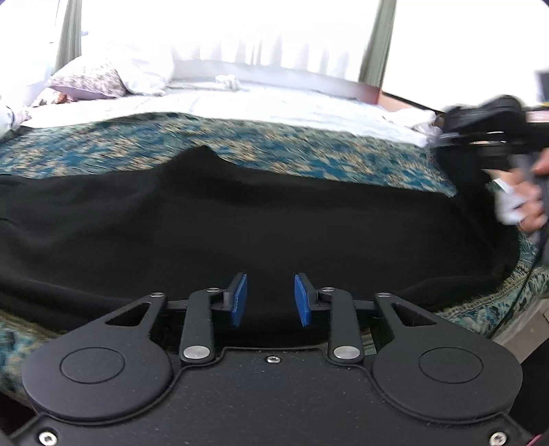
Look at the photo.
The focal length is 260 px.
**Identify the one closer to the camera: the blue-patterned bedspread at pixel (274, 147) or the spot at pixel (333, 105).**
The blue-patterned bedspread at pixel (274, 147)

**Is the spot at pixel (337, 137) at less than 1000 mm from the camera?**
Yep

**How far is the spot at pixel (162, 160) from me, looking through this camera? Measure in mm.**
Approximately 369 mm

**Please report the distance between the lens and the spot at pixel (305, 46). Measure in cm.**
Approximately 147.8 cm

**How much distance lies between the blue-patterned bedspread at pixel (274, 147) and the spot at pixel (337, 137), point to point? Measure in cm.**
Approximately 25.4 cm

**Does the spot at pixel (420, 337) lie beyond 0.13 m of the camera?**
Nope

